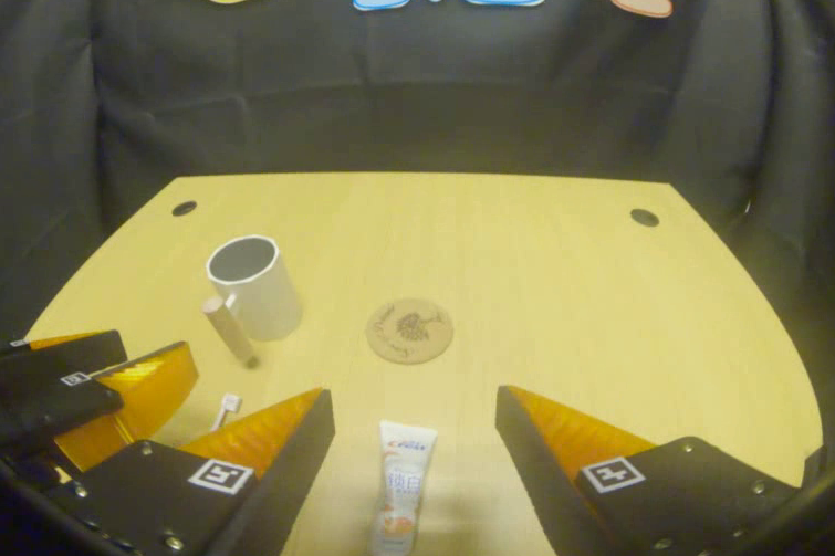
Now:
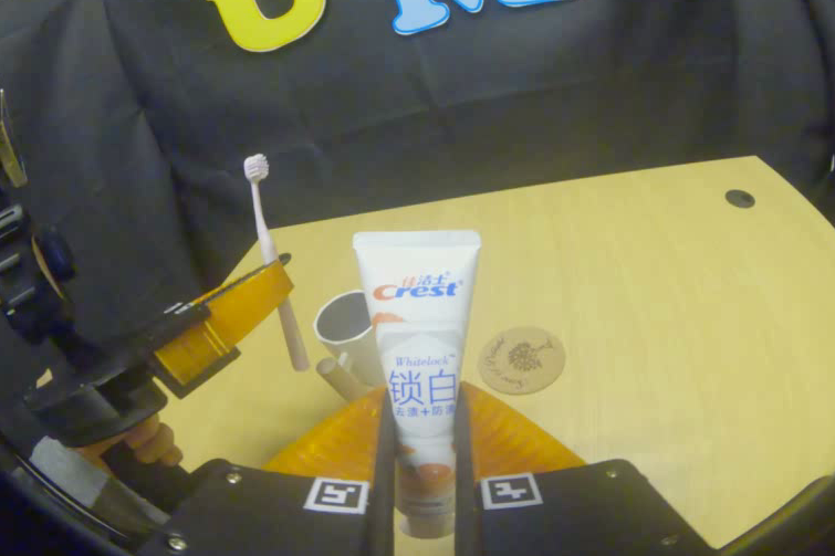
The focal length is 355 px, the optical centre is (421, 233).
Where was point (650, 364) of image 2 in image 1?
[537, 348]
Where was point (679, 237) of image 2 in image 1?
[579, 239]
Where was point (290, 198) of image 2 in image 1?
[208, 149]
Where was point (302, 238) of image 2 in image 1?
[211, 189]
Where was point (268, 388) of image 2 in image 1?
[155, 336]
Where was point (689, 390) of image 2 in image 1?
[576, 378]
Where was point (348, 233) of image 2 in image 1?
[258, 191]
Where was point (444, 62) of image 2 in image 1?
[389, 42]
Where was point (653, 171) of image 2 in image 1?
[565, 179]
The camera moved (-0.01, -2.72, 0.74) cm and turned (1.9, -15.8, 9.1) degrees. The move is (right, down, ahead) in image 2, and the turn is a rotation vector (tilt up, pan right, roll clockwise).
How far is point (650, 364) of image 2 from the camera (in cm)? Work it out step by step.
In image 1: (537, 348)
Lens distortion: too large to triangulate
Depth ≈ 26.1 cm
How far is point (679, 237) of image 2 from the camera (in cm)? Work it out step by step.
In image 1: (579, 239)
Lens distortion: too large to triangulate
Depth ≈ 38.6 cm
